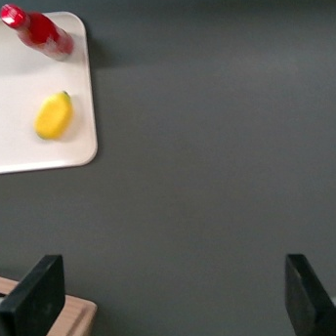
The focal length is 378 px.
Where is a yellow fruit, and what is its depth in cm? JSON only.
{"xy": [55, 116], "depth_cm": 63.0}
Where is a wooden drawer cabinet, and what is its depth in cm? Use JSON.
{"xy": [75, 325], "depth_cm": 55.7}
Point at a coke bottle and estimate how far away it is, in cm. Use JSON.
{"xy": [37, 32], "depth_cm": 52.6}
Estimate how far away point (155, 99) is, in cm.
66.7
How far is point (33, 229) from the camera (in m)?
0.66
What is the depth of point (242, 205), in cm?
67.3
